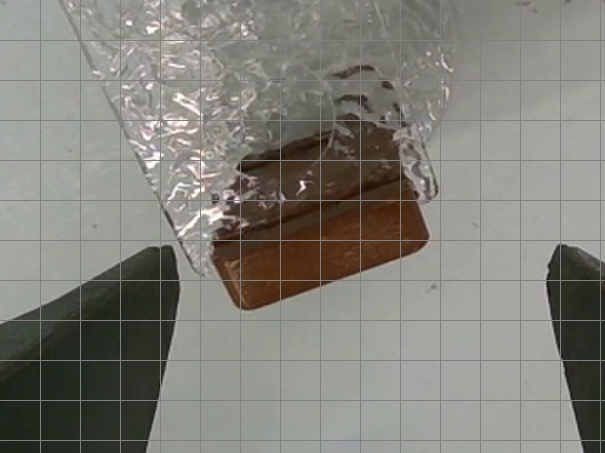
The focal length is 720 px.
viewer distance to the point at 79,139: 10.8 in.
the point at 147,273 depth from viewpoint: 5.2 in.
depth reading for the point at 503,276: 11.7 in.
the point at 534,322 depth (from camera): 12.0 in.
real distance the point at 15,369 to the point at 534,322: 10.1 in.
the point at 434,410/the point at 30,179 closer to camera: The point at 30,179.
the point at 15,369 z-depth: 3.5 in.
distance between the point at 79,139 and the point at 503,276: 7.0 in.
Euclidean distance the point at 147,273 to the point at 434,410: 8.9 in.
